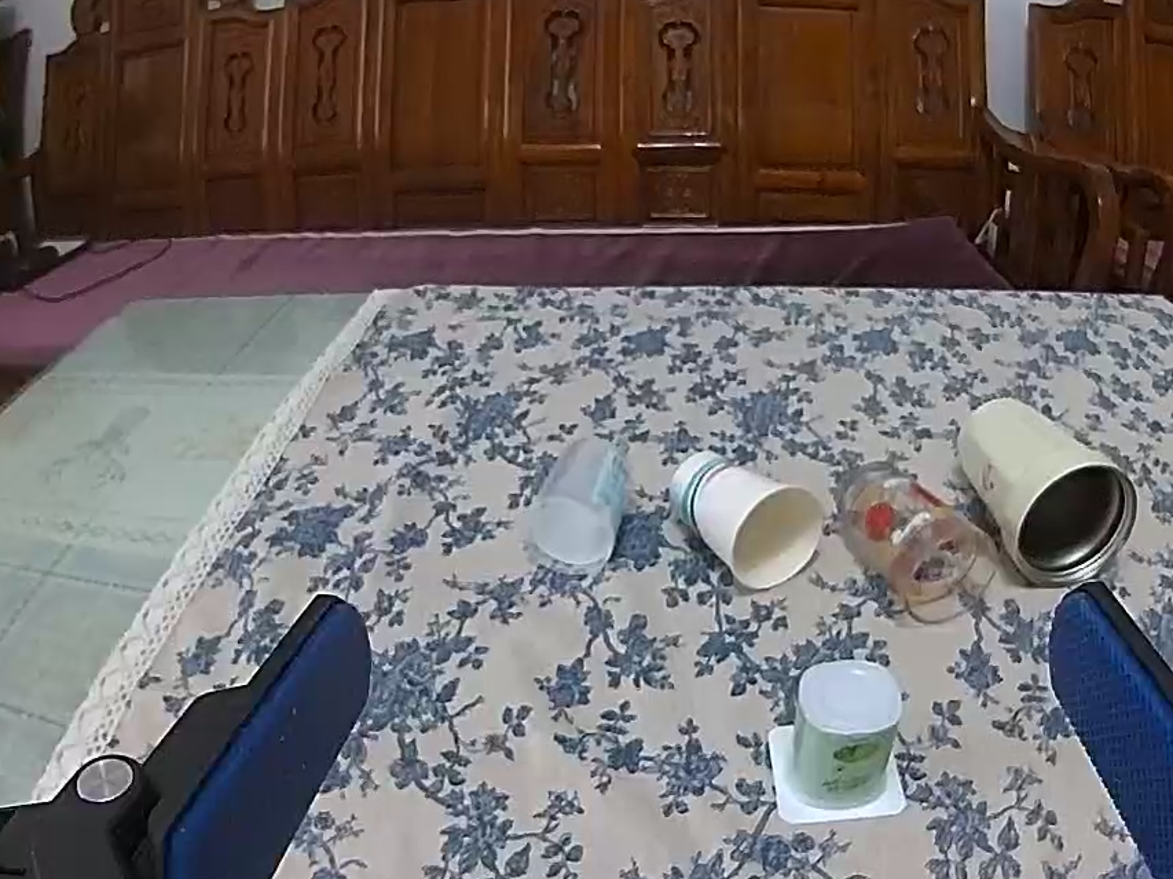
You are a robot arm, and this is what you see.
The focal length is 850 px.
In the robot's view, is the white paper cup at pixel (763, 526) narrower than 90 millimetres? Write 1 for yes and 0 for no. 1
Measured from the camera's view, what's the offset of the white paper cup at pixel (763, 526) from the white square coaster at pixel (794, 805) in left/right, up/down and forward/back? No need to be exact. 8 millimetres to the left, 115 millimetres up and 139 millimetres forward
